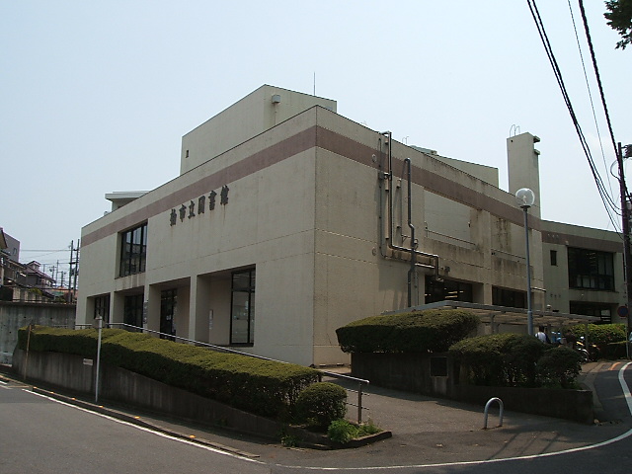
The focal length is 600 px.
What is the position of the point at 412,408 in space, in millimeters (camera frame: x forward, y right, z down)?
(13938, 2237, 3981)

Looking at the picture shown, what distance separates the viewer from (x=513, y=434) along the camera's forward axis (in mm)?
11227

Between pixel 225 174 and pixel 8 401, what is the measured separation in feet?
38.5

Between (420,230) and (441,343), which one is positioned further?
(420,230)

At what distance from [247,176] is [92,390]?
969 cm

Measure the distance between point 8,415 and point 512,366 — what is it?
40.9ft

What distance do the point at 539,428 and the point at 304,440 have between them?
4653 mm

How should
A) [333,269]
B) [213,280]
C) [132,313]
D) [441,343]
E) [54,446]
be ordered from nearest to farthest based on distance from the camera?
[54,446]
[441,343]
[333,269]
[213,280]
[132,313]

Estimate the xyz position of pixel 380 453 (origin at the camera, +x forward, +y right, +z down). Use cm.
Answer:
(1020, 110, 368)

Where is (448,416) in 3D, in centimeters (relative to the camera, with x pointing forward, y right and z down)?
(1314, 291, 393)

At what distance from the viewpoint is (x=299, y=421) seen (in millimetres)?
11836

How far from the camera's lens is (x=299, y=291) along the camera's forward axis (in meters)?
20.0

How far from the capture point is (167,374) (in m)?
15.5

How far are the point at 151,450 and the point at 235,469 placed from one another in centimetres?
219

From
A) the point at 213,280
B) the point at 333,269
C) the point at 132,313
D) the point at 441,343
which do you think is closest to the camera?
the point at 441,343

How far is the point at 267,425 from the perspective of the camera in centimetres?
1201

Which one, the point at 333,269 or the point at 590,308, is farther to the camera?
the point at 590,308

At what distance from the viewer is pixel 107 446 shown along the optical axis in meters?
10.7

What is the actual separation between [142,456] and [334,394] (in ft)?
12.0

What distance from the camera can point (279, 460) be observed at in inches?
394

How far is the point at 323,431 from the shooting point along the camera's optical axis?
11.4m

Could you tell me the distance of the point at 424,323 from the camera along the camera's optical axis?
619 inches

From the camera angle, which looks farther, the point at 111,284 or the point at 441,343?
the point at 111,284
